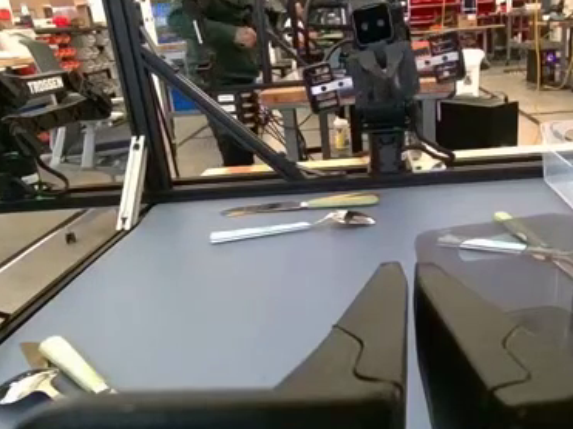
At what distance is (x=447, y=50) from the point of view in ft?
1.89

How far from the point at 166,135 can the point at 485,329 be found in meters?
0.77

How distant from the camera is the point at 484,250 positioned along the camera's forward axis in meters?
0.51

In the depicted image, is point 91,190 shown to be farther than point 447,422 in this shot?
Yes

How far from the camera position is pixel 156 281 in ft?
1.82

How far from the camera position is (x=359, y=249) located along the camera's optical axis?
1.827ft

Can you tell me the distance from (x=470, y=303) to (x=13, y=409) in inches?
15.99

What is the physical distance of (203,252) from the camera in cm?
61.1

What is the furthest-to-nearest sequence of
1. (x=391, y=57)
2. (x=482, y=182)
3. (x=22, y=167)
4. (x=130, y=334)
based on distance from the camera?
(x=22, y=167), (x=482, y=182), (x=391, y=57), (x=130, y=334)

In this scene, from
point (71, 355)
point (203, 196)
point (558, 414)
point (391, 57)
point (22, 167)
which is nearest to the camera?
point (558, 414)

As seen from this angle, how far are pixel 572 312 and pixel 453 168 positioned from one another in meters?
0.38

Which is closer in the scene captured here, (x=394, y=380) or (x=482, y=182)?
(x=394, y=380)

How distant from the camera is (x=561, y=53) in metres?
4.61

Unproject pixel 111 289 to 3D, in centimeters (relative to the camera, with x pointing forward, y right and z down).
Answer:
(55.5, -18.0, 7.8)

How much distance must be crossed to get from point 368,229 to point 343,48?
0.22 metres

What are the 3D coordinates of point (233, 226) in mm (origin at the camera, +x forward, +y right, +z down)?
(680, -67, 15)

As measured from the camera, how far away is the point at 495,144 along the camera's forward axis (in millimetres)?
2635

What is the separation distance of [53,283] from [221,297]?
0.21m

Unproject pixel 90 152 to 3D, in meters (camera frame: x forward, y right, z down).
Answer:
(3.102, -1.134, -0.369)

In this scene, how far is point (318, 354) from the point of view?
68mm

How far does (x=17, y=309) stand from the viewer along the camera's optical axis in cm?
53.3

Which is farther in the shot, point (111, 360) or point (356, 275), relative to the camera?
point (356, 275)

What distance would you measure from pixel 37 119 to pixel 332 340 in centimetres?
90.1
